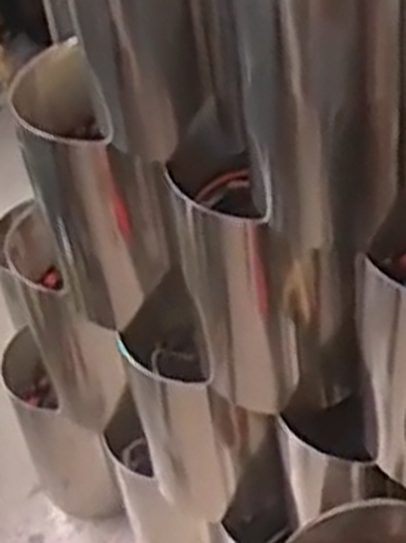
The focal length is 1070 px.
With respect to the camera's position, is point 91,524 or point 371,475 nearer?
point 371,475

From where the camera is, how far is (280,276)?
0.609 m

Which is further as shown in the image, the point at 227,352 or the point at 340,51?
the point at 227,352

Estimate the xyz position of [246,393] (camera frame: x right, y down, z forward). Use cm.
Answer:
(2.8, 7.8, 67.9)

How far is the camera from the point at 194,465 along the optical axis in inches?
36.68

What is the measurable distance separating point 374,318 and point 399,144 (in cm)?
9.7

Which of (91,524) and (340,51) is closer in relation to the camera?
(340,51)

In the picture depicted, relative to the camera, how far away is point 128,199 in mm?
670

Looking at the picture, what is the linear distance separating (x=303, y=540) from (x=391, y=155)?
236 millimetres

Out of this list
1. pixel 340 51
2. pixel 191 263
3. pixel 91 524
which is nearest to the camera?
pixel 340 51

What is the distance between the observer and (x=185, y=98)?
0.606 meters

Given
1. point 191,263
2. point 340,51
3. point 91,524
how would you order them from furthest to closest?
1. point 91,524
2. point 191,263
3. point 340,51

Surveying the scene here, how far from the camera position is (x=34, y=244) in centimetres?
85.1

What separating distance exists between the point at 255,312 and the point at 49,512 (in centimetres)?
44.5

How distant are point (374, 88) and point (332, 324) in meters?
0.177

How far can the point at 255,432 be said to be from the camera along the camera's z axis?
2.639 ft

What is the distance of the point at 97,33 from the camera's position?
0.619m

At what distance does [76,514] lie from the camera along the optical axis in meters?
0.994

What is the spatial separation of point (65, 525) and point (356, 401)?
42.6 cm

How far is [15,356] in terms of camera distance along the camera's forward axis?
3.087ft

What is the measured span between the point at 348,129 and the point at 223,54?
3.53 inches

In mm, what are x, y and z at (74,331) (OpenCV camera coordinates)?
(-119, 56, 1010)

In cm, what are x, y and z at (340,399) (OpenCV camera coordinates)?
(8.7, 8.1, 67.0)
